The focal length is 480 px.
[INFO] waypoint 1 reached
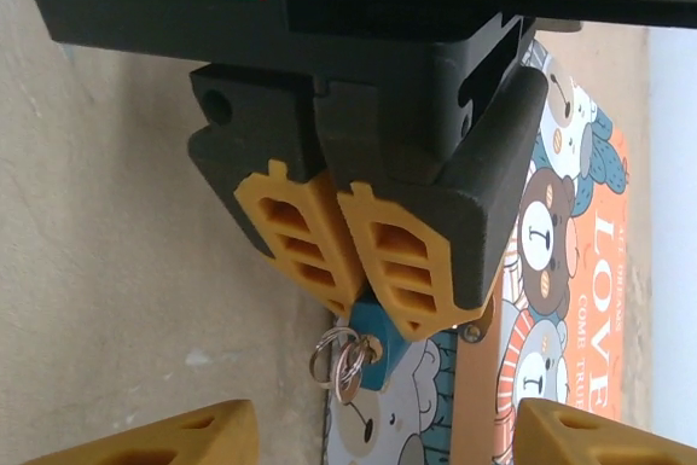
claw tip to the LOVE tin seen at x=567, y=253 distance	4.6 inches
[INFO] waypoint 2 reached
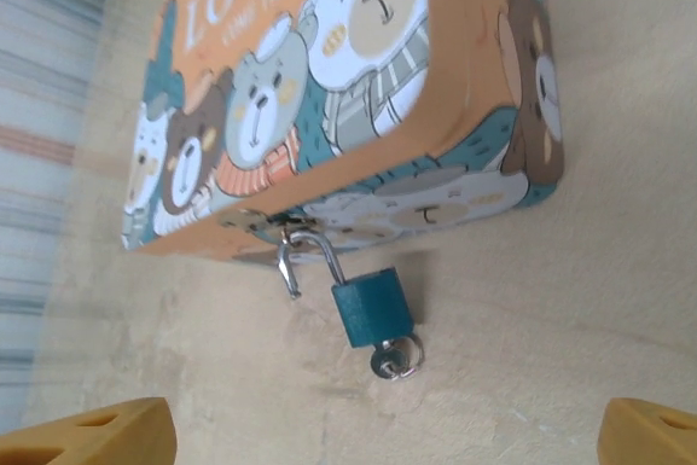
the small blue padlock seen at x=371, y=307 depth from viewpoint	6.7 inches
